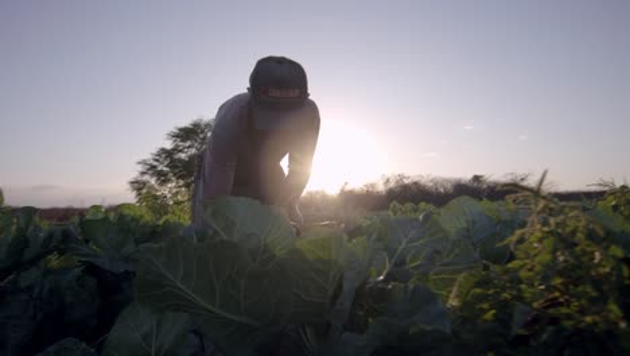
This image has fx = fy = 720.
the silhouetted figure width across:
0.39 m.
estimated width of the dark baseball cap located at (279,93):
0.20 m.
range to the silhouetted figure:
2.76 m.
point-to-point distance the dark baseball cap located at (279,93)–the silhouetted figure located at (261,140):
0.28 m.
